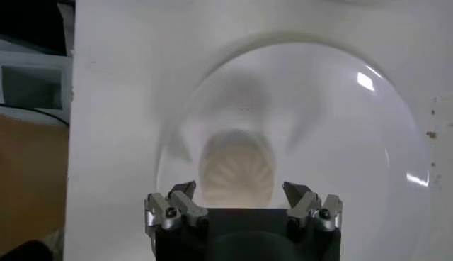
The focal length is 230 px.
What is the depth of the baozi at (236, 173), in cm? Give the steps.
Actual size ≈ 8.6 cm
Edges: (199, 173), (273, 173)
Size in pixels = 273 - 199 = 74 px
Depth = focal length × actual size / size in pixels = 230 × 8.6 / 74 = 26.7 cm
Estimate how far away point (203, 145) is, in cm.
26.0
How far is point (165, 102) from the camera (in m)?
0.264
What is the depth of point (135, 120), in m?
0.261
